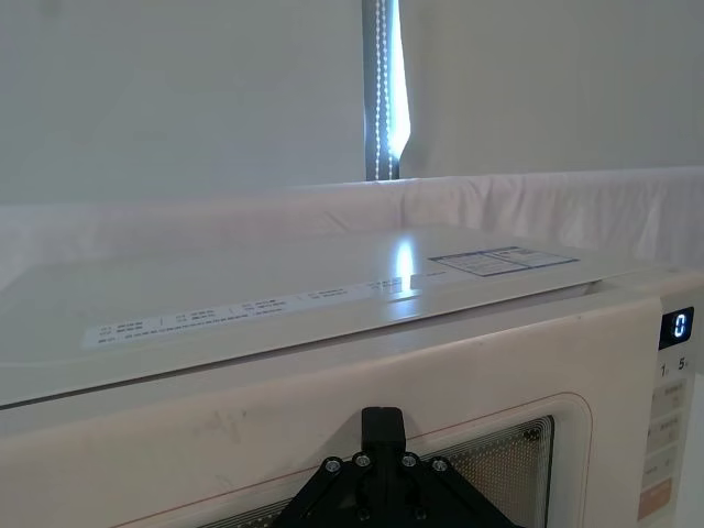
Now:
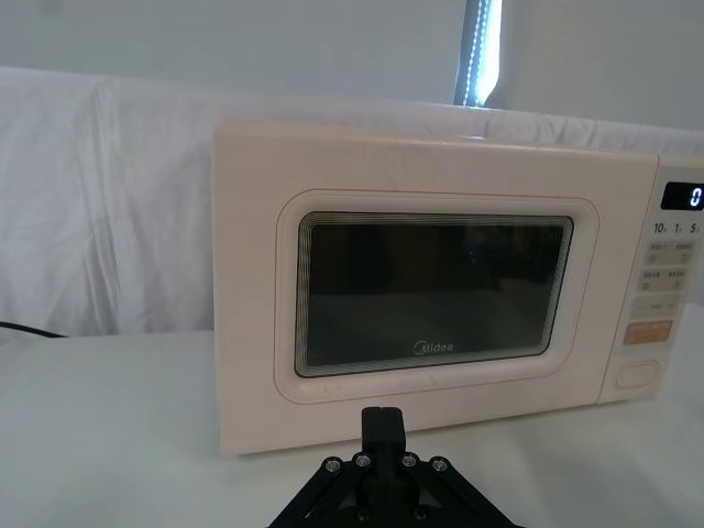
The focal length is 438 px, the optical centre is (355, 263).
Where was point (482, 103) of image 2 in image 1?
[397, 161]
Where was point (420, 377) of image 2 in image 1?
out of view
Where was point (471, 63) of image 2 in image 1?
[378, 118]
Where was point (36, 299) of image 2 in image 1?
out of view
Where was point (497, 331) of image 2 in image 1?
out of view
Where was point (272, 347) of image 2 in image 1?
out of view
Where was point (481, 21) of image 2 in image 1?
[382, 72]
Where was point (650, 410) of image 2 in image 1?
out of view
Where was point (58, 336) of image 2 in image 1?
out of view
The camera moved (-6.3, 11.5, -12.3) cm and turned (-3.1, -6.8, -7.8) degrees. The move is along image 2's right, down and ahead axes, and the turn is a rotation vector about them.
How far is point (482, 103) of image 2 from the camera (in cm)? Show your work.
Same point in image 1: (397, 161)
Lens distortion: small
Without the rotation = (397, 161) rotated by (3.1, 6.8, 7.8) degrees = (467, 144)
Parallax in y = 144 - 103 = 41 px
Pixels from centre = 144 - 263 = -119 px
Depth = (focal length * move down - pixels from centre * move ahead) / parallax = (438 * 11.5 - (-119) * (-12.3)) / 41 = (5037 - 1463.7) / 41 = 3573.3 / 41 = 87.2 cm
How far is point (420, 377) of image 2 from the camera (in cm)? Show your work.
Same point in image 1: out of view, so can't triangulate
Depth by eye: about 34.5 cm
